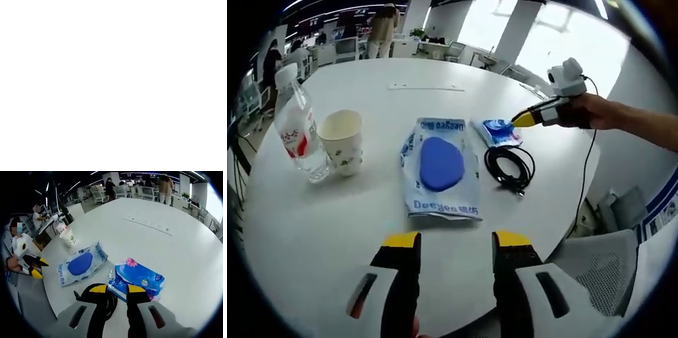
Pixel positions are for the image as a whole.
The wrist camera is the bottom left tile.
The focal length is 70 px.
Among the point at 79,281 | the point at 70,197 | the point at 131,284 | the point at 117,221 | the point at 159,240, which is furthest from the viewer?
the point at 70,197

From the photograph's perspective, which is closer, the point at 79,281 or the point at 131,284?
the point at 131,284

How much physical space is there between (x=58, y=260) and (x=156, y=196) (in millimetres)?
2858

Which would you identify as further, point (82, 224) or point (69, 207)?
point (69, 207)

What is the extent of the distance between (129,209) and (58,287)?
633mm

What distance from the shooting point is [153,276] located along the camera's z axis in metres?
0.17

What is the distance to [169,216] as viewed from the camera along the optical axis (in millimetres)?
364

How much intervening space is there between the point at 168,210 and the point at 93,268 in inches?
27.36

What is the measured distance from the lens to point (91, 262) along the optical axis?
234 millimetres

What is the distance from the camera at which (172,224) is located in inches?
12.16

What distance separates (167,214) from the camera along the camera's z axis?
0.39m

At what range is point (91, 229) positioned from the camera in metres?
0.38

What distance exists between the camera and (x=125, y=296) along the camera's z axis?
0.16 metres

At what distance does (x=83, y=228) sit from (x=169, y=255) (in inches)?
18.47

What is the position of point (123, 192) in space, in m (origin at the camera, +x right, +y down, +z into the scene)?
(0.340, -2.270, 2.068)

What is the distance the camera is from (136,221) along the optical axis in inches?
14.12

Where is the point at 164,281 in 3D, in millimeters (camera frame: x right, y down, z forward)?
(139, 81, 160)
